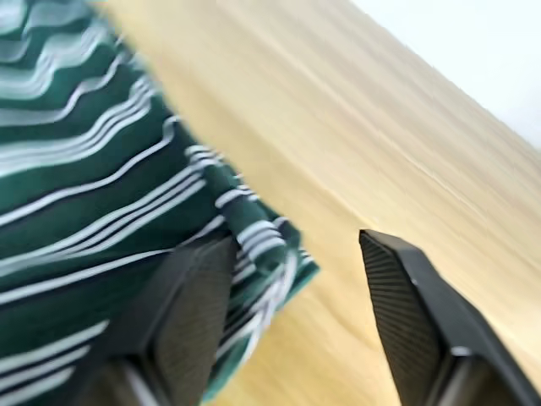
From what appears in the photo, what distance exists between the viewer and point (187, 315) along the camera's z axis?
0.07 m

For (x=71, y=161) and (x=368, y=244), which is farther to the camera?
(x=71, y=161)

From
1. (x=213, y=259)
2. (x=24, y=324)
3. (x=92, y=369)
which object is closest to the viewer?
(x=92, y=369)

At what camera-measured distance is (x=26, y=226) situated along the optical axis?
115mm

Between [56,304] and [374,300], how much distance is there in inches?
5.26

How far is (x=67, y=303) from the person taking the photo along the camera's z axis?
0.11 metres

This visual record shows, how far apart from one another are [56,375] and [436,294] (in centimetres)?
14.1

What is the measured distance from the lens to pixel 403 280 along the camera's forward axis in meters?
0.07

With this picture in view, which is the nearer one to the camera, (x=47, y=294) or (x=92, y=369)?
(x=92, y=369)

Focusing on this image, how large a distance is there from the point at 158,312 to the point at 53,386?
8.9 cm

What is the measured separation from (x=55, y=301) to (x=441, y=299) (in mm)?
147

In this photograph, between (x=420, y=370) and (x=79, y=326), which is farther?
(x=79, y=326)

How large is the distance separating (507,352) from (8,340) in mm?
167

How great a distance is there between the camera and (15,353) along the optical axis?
0.337 ft

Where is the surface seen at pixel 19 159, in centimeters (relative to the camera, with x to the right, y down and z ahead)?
(-12.3, -2.8, 12.3)

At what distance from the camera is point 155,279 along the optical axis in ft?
0.22

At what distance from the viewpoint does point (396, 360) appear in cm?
7.1

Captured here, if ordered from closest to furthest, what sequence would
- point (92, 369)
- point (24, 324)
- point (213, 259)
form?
point (92, 369) → point (213, 259) → point (24, 324)

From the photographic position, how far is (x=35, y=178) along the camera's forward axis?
121 millimetres

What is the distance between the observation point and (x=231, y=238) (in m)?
0.09

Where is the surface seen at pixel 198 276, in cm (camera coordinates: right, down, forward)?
(-2.0, 1.6, 6.8)

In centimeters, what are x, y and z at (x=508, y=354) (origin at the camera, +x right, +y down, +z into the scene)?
(4.6, 2.7, 5.0)
